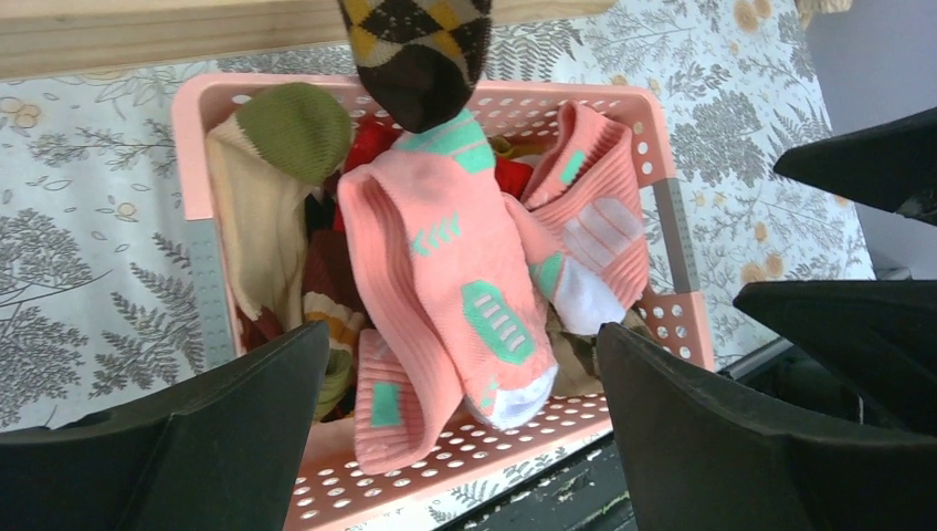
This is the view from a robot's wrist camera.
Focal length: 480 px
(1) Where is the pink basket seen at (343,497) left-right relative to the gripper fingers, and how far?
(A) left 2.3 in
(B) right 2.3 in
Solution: A
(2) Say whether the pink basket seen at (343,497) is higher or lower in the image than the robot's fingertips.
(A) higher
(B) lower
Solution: B
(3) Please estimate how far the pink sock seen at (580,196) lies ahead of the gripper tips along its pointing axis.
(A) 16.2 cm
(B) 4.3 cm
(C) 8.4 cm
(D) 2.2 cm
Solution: A
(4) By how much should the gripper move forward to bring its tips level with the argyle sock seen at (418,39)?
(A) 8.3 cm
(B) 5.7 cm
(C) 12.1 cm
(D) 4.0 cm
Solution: C
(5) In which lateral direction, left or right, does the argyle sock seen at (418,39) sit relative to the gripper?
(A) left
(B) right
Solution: A
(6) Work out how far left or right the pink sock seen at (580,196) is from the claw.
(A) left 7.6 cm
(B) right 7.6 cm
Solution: B
